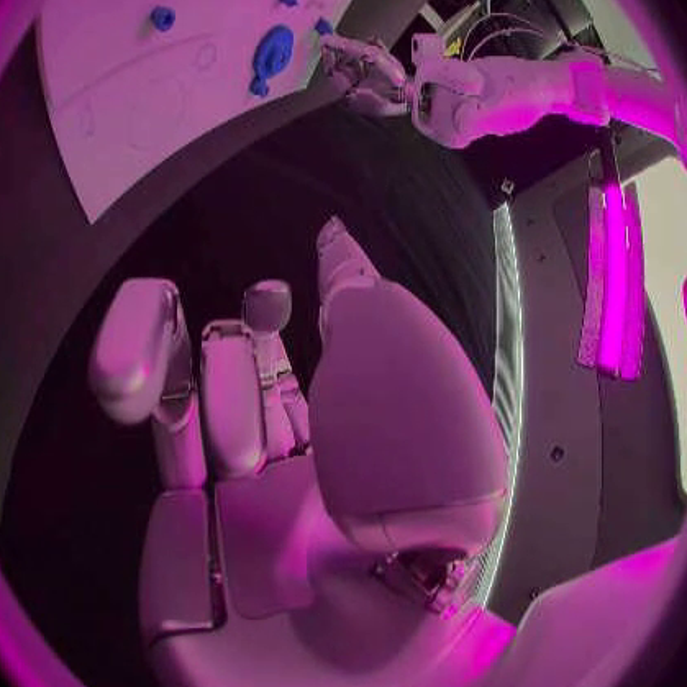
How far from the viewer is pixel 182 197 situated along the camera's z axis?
249 millimetres

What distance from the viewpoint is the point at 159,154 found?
0.148 m

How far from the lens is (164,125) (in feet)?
0.418

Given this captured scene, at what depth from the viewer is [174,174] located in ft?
0.678

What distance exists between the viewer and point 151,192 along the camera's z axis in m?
0.184

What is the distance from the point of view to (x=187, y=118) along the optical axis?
5.86 inches

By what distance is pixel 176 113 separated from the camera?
0.130 metres
